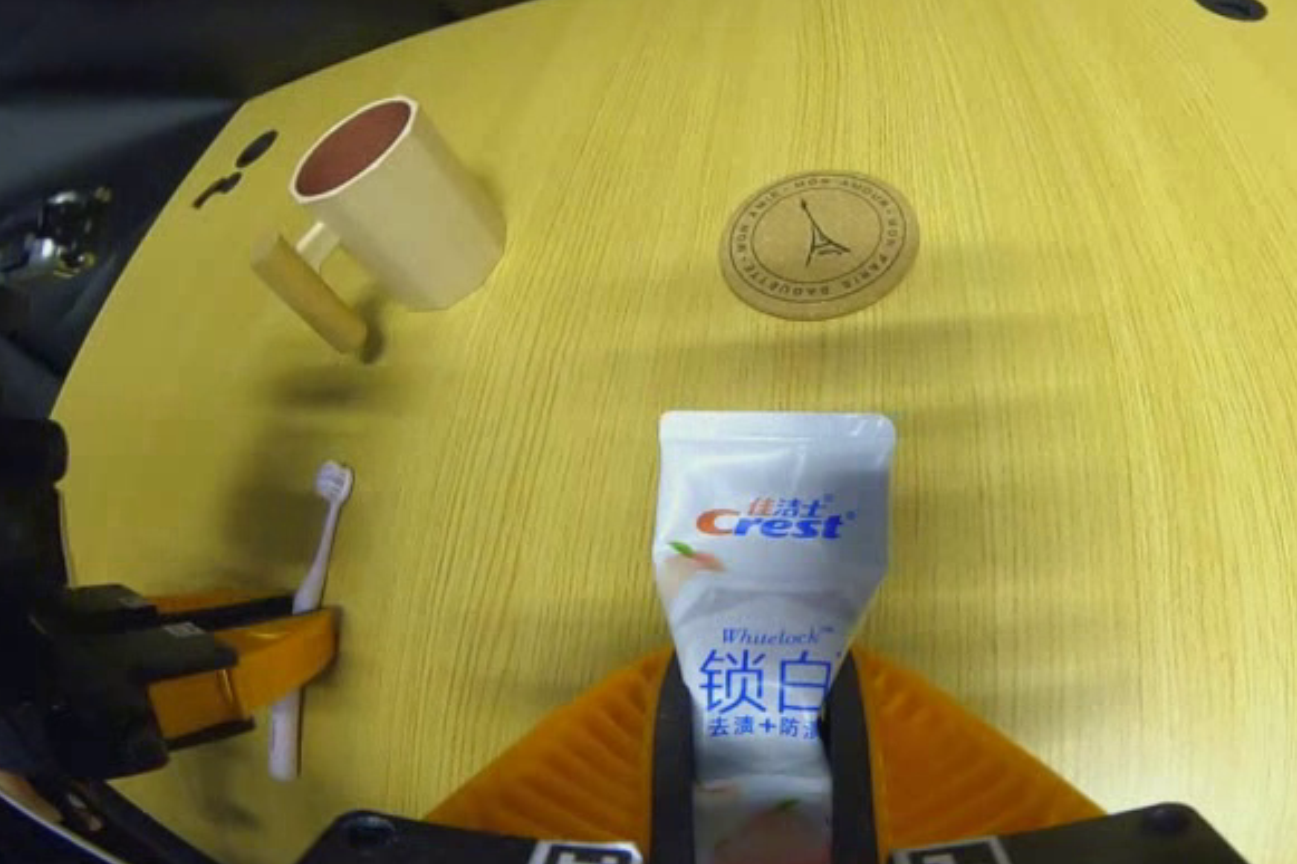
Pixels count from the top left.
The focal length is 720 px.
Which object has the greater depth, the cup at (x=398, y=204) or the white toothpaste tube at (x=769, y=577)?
The cup.
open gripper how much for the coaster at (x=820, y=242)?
9.0 centimetres.
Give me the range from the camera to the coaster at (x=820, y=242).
32.4 centimetres.
